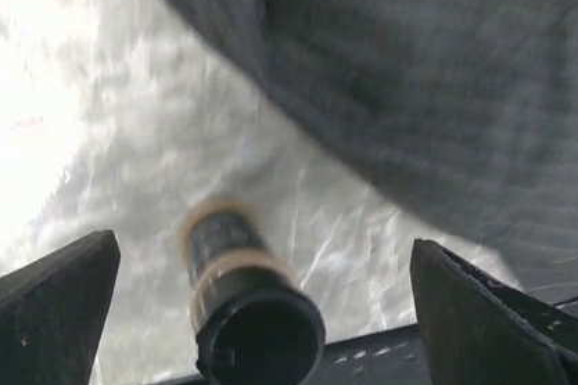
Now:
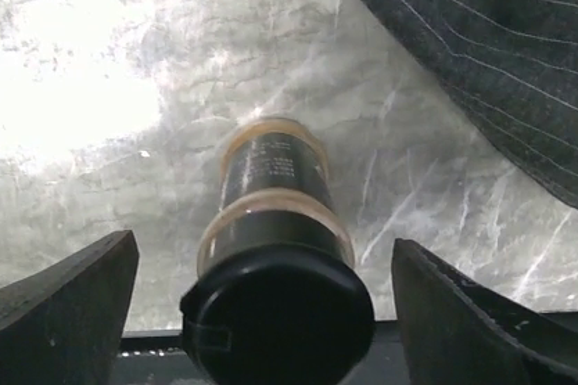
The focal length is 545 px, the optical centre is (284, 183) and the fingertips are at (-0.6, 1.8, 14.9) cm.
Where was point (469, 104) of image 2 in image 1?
[362, 169]
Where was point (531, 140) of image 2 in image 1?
[407, 190]
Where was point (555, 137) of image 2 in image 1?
[422, 186]
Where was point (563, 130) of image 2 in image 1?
[427, 181]
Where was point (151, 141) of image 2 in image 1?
[119, 227]
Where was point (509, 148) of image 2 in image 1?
[394, 197]
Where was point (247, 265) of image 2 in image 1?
[235, 306]
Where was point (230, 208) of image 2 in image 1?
[206, 272]
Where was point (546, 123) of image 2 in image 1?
[415, 178]
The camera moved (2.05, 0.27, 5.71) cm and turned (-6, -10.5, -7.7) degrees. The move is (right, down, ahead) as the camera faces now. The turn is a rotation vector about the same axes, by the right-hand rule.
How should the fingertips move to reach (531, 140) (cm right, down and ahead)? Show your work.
In image 1: (407, 190)
Lens distortion: small, but the parallax is too slight for a reliable depth
Depth by eye: about 17.1 cm
Right of the camera = (x - centre x) * depth / focal length = (531 - 284) * 17.1 / 545 = 7.7 cm
Down from the camera = (y - centre y) * depth / focal length = (140 - 183) * 17.1 / 545 = -1.3 cm
From the fingertips = (right, down, depth) - fingertips = (7.7, -1.3, 17.1) - (-0.6, 1.8, 14.9) = (8.3, -3.1, 2.2) cm
If I closed now, would that point be between the fingertips? no
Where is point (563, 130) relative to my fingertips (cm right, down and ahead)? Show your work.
In image 1: (427, 181)
Lens distortion: small, but the parallax is too slight for a reliable depth
Depth by eye: about 16.4 cm
Right of the camera = (x - centre x) * depth / focal length = (563 - 284) * 16.4 / 545 = 8.4 cm
Down from the camera = (y - centre y) * depth / focal length = (130 - 183) * 16.4 / 545 = -1.6 cm
From the fingertips = (right, down, depth) - fingertips = (8.4, -1.6, 16.4) - (-0.6, 1.8, 14.9) = (9.0, -3.4, 1.5) cm
If I closed now, would that point be between the fingertips? no
